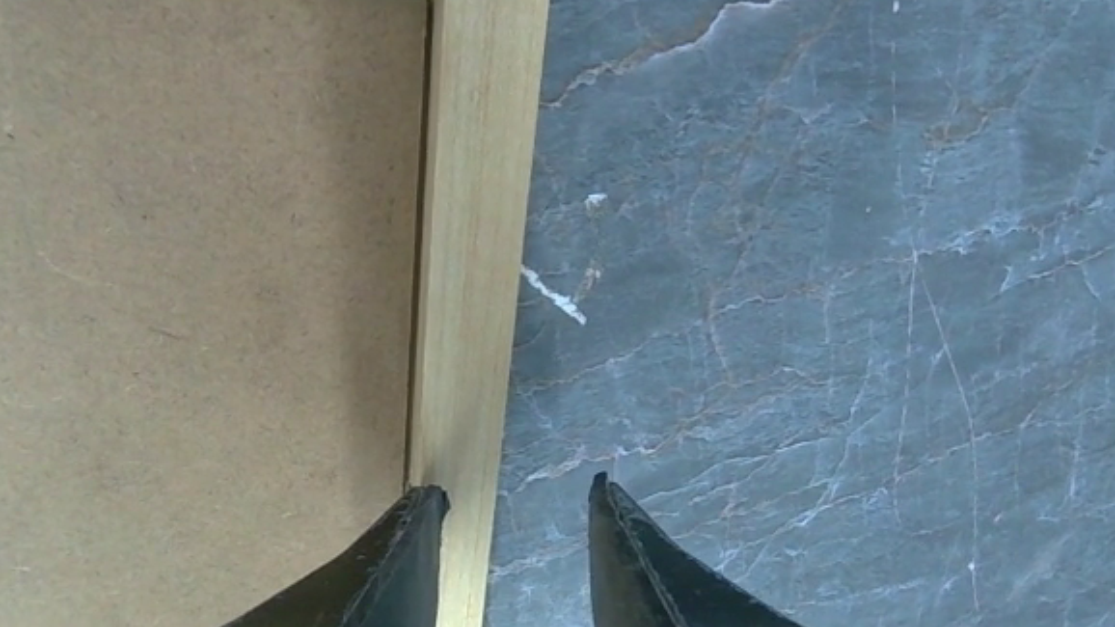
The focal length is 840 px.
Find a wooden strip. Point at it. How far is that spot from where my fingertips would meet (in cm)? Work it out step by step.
Where the fingertips would meet: at (511, 500), depth ≈ 15.0 cm
Wooden strip: at (492, 8), depth ≈ 11.8 cm
Ahead = object depth − fingertip depth = 11.8 − 15.0 = -3.2 cm
Right of the fingertips ≈ -0.2 cm
Down from the fingertips ≈ -7.3 cm
Straight-line distance = √(ahead² + right² + down²) = √((-3.2)² + (-0.2)² + (-7.3)²) = 8.0 cm
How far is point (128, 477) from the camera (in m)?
0.142
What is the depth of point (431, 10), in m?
0.122
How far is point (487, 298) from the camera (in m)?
0.140
